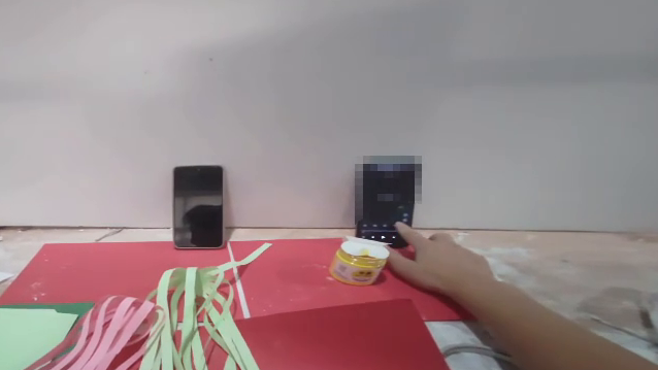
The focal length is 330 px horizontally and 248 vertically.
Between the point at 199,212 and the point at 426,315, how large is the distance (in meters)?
0.316

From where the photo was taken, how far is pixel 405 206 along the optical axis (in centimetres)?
55.9

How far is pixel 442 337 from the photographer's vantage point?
37.0 centimetres

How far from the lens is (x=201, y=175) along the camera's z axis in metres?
0.467

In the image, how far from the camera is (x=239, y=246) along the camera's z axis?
487mm

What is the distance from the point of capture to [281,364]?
260 millimetres

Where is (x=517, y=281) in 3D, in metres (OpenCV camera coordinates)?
(0.219, 0.166, 0.517)

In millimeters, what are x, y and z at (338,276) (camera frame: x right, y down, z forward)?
(17, 150, 435)

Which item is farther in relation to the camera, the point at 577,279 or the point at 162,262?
the point at 577,279

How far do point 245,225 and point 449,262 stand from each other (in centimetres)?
28.1

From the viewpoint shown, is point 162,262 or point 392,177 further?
point 392,177

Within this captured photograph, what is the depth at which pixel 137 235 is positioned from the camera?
18.39 inches

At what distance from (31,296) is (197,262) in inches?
8.94

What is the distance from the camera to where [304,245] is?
1.693 feet

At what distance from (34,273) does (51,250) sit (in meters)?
0.074

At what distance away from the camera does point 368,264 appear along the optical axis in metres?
0.423

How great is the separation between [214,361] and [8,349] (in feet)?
0.657

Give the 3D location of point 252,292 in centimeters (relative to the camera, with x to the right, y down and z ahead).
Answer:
(-7.7, 16.7, 37.3)

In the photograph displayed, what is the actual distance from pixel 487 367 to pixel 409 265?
6.15 inches

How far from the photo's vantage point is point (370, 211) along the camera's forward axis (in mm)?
550
